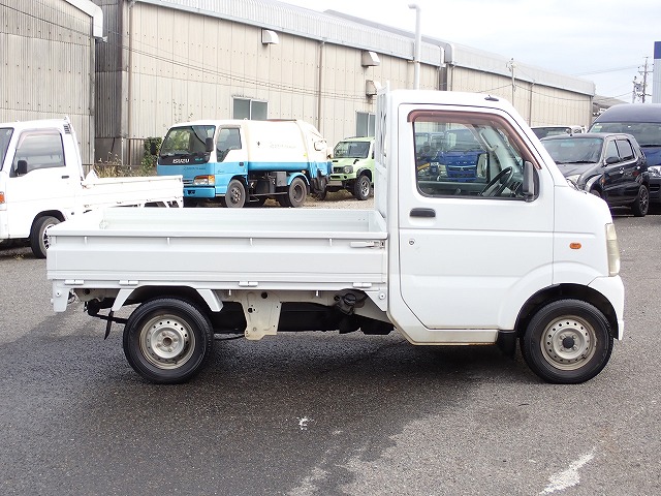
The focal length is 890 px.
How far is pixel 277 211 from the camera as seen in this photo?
26.4 feet

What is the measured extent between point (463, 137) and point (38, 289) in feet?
20.5

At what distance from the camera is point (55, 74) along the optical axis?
24625 mm

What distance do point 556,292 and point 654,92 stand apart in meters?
58.8

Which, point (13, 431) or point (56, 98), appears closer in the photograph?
point (13, 431)

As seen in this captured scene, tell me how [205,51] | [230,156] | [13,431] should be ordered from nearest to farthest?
[13,431] → [230,156] → [205,51]

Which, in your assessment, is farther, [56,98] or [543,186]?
[56,98]

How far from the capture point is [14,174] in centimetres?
1291

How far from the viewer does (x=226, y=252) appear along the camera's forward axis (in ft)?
20.6

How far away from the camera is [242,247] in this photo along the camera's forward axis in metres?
6.29

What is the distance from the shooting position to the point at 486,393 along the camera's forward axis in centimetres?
653

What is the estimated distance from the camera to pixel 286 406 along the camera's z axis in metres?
6.17

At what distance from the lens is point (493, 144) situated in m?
6.56

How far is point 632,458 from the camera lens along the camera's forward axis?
17.2ft

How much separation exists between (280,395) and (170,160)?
612 inches

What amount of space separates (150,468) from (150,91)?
23.7 m

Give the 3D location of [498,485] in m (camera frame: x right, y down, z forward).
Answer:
(0.92, 1.29, 4.84)

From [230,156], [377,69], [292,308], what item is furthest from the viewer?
[377,69]

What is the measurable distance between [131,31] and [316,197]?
7.44 metres

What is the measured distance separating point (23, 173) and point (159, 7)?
51.7 feet

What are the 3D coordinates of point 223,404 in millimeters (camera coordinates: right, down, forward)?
(-749, 1096, 6207)

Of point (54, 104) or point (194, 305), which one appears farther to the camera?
point (54, 104)

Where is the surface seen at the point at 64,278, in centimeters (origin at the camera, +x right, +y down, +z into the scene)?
(-188, 22, 626)
